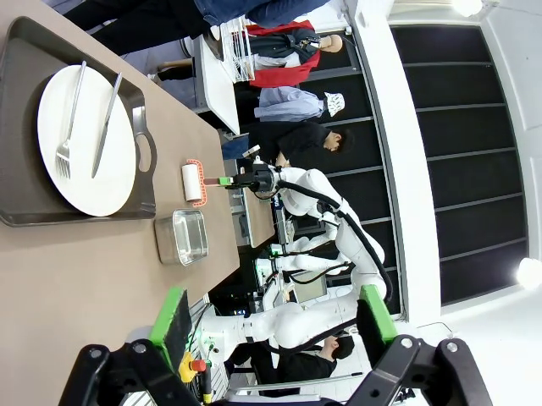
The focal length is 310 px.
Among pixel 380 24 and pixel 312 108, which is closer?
pixel 312 108

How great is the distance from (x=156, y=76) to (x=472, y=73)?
519.7cm

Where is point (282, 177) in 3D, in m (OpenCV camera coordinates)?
(0.039, -0.098, 0.983)

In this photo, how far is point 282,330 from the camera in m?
1.009

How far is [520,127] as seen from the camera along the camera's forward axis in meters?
3.921

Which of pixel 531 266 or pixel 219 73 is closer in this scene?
pixel 219 73

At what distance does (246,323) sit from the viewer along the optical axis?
1075 millimetres

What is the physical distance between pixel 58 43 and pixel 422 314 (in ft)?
16.846

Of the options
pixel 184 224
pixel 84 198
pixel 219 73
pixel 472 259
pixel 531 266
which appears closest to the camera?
pixel 84 198

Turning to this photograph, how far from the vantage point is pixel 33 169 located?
12.55 inches

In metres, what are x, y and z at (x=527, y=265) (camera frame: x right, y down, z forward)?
(2.405, 0.537, 2.123)

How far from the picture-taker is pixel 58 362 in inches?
11.69

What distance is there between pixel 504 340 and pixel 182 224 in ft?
13.453

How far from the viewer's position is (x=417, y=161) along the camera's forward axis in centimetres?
435.8

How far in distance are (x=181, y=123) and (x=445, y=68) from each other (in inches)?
209.79

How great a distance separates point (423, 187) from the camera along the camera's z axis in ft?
14.210

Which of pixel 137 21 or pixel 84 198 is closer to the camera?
pixel 84 198

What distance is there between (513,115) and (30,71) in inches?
242.43

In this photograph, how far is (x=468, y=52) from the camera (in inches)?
170.43

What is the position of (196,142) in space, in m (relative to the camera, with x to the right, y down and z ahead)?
(-0.247, -0.221, 1.005)

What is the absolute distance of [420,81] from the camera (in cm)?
446.4

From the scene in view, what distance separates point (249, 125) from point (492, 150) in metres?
4.229

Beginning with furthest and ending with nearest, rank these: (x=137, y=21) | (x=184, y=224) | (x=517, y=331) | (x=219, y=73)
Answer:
(x=517, y=331) → (x=219, y=73) → (x=137, y=21) → (x=184, y=224)
